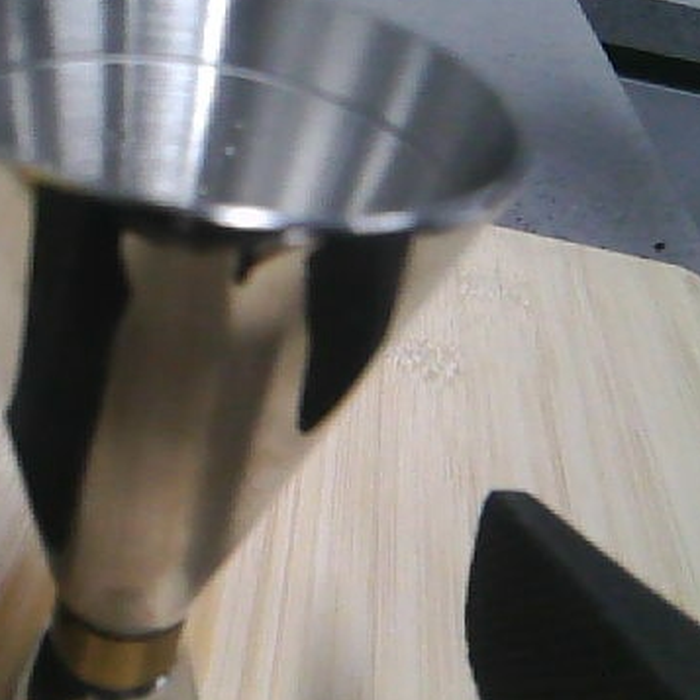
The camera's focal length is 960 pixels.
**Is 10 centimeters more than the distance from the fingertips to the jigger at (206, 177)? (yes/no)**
Yes

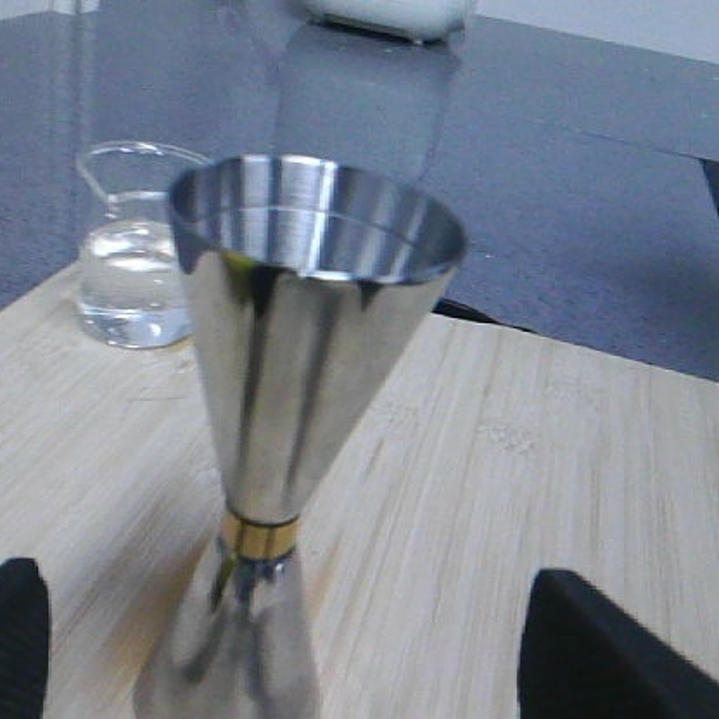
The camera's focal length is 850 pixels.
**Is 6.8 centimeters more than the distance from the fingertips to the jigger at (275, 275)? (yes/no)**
Yes

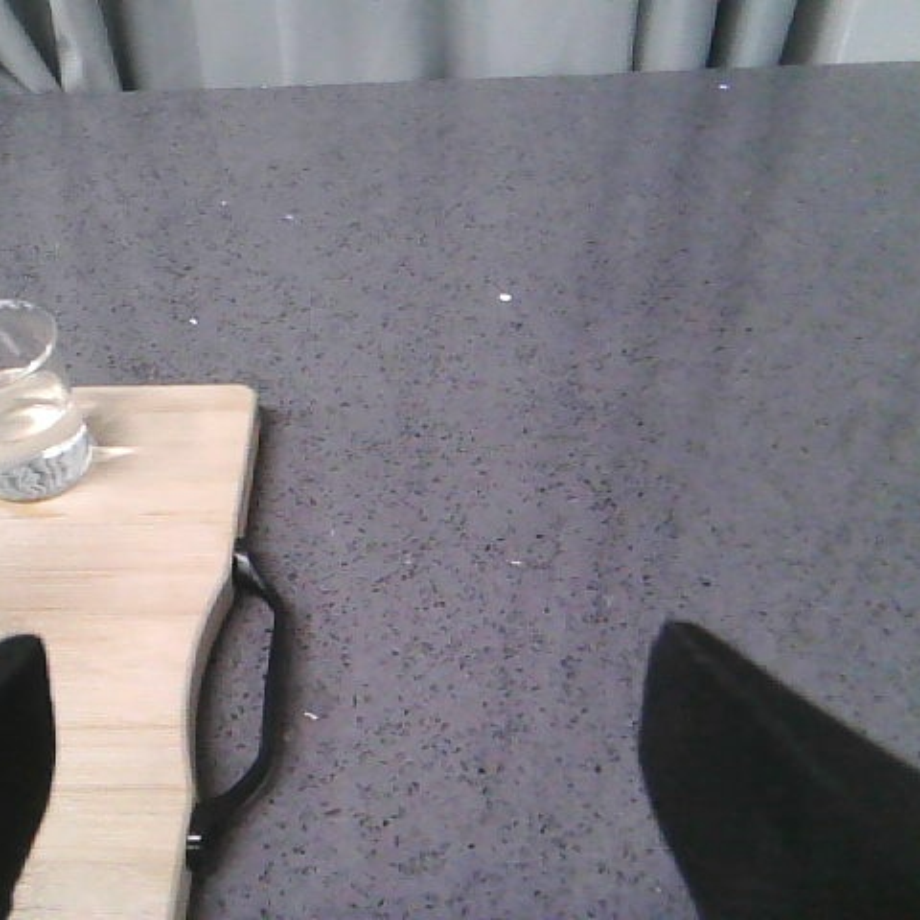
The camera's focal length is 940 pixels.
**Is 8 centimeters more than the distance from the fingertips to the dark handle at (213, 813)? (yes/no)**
No

